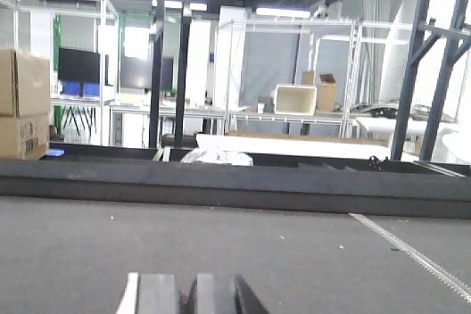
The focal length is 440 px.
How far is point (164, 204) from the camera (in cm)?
89.7
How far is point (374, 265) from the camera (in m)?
0.65
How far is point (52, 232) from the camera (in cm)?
71.1
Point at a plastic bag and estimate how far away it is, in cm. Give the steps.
Pixel: (198, 155)
Endpoints: (187, 155), (252, 158)
Size in the image = sqrt((252 - 187)**2 + (158 - 155)**2) = 65 px
Actual size ~ 24.5 cm
Distance from the camera = focal length * actual size / size in the image = 440 * 24.5 / 65 = 165.8 cm
